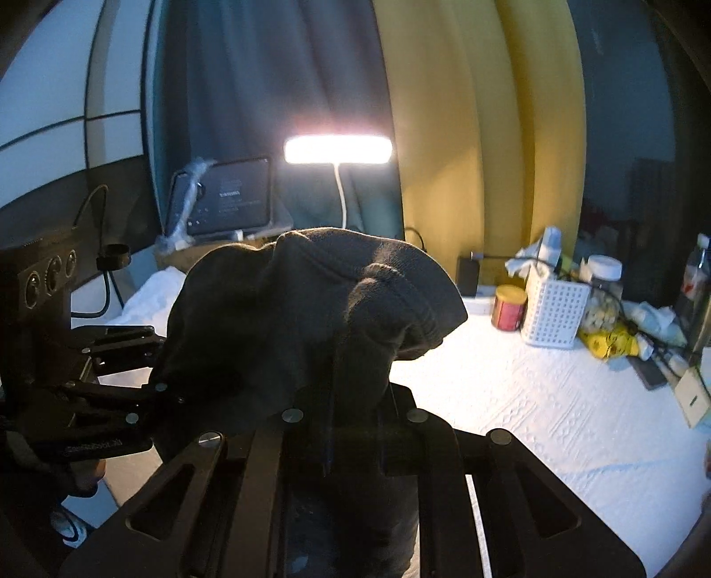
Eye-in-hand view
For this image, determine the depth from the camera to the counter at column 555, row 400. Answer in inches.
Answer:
10.1
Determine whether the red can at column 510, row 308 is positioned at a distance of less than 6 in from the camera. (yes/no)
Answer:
no
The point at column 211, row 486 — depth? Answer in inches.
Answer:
1.9
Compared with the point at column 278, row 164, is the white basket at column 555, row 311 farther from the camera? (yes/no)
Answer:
no
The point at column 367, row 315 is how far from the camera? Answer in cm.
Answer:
9.5
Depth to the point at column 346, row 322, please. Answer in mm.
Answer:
100
